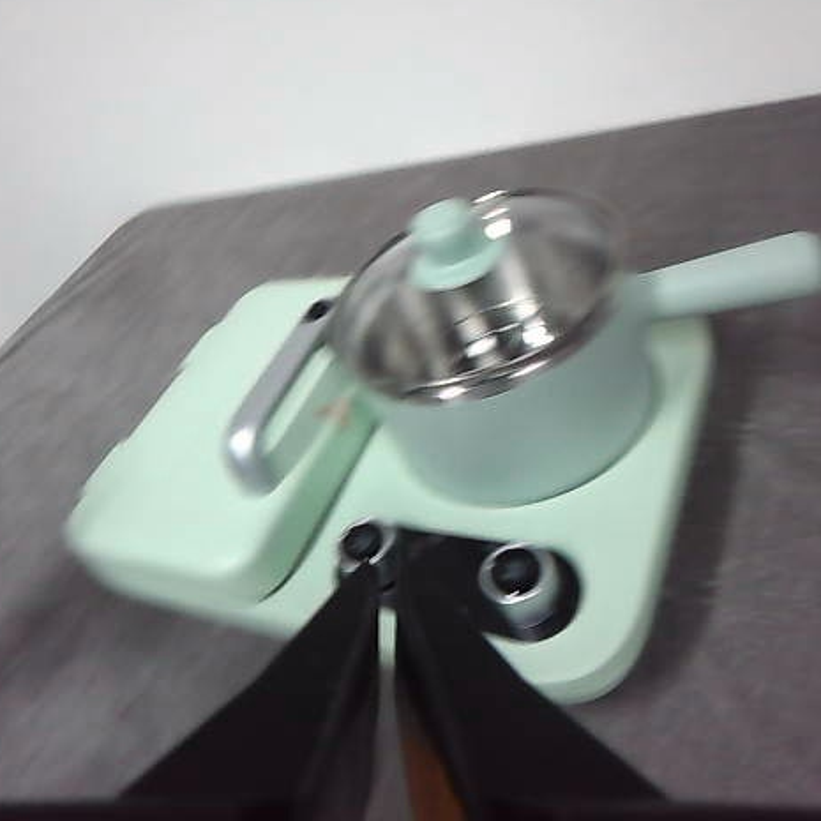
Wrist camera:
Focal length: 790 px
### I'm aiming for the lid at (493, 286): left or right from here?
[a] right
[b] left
[a] right

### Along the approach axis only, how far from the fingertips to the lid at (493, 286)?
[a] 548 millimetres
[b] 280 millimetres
[b] 280 millimetres

